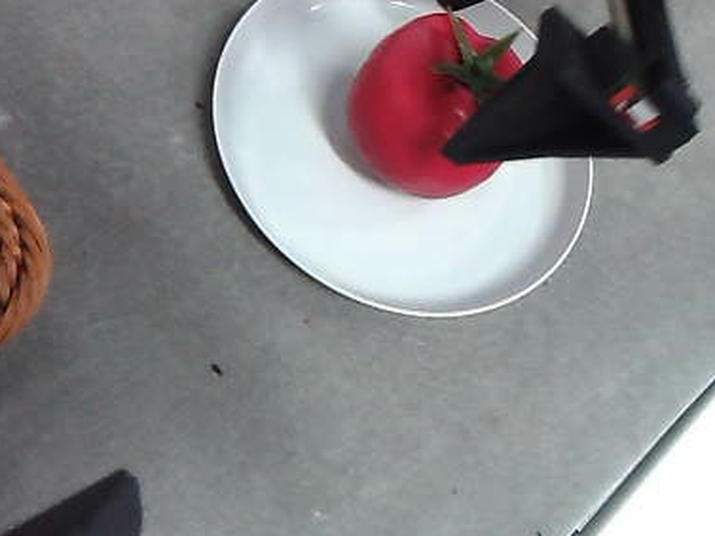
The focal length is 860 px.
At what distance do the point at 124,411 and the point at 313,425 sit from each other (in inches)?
2.94

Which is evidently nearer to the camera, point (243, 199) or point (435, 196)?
point (243, 199)

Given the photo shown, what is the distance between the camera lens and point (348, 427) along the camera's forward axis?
37.0 centimetres

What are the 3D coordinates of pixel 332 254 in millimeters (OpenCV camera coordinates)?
(-11, -6, 393)

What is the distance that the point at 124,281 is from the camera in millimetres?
369

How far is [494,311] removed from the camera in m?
0.408

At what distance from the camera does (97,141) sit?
1.273ft

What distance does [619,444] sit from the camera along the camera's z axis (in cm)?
39.9

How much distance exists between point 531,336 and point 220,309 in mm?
146

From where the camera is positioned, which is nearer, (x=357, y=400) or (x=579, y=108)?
(x=579, y=108)

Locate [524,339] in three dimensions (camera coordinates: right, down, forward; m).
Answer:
(0.080, 0.035, 0.407)

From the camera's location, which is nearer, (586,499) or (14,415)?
(14,415)

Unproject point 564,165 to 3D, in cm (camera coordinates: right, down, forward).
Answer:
(10.7, -5.4, 44.0)

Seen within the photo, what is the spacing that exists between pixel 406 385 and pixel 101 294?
0.435 feet

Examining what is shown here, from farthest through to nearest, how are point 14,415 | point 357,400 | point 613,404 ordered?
1. point 613,404
2. point 357,400
3. point 14,415

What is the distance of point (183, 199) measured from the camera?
15.29 inches

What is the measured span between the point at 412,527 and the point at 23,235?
0.189 meters

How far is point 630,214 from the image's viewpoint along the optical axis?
0.449m

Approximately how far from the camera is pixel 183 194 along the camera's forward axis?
389 mm

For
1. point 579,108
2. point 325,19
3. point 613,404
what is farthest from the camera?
point 325,19

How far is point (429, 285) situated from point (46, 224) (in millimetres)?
164

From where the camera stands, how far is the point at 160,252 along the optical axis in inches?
14.85

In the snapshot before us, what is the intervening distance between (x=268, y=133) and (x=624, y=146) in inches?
6.76
